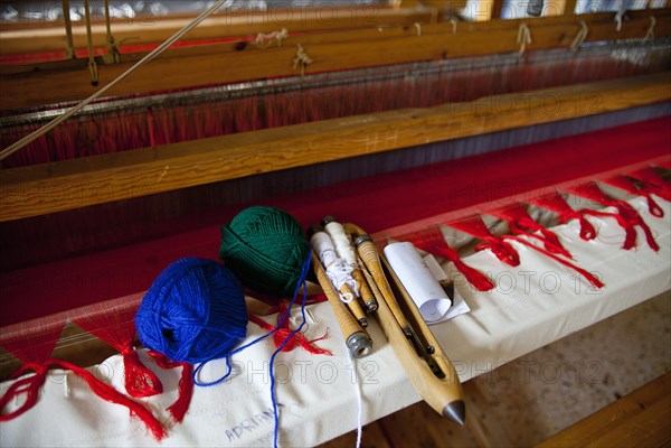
Query: What's the camera depth reading for the green ball of yarn at pixel (265, 249)?
Result: The camera is 27.7 inches from the green ball of yarn at pixel (265, 249).
Query: Quick one: depth of the blue ball of yarn at pixel (192, 311)?
Result: It's 24.6 inches away.
Query: Would you say the rolled white paper at pixel (418, 281) sits under 40 inches away from the camera?
Result: Yep
Query: distance camera the surface at (405, 49)
Result: 37.0 inches from the camera.
